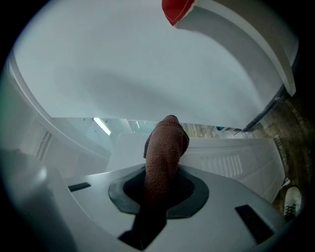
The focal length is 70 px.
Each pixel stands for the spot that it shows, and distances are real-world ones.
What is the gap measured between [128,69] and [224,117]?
0.485m

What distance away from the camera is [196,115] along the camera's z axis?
332 millimetres

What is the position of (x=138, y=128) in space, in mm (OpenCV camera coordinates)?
(-1142, 67, 3931)

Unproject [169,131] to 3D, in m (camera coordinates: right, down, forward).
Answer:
(0.012, 0.006, 0.091)

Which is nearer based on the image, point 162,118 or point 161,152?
point 161,152

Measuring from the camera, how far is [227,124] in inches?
14.41

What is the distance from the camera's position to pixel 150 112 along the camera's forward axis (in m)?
0.341

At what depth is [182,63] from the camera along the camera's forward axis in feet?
0.552

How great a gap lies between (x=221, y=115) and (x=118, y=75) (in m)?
0.482

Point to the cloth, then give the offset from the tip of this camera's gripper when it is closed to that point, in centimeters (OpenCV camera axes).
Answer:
(165,148), offset (1.4, -3.0, -2.8)

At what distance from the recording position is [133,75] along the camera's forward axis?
207 mm

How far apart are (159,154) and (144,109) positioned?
281mm

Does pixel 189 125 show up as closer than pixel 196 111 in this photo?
No

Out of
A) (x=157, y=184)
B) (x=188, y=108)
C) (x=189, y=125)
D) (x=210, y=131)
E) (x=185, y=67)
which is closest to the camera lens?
(x=157, y=184)

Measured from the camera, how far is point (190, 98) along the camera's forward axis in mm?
261

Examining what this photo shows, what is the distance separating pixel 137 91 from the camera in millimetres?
254

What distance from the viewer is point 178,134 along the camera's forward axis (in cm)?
9.4

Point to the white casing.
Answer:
(236, 157)

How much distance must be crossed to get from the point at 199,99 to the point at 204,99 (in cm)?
2.2
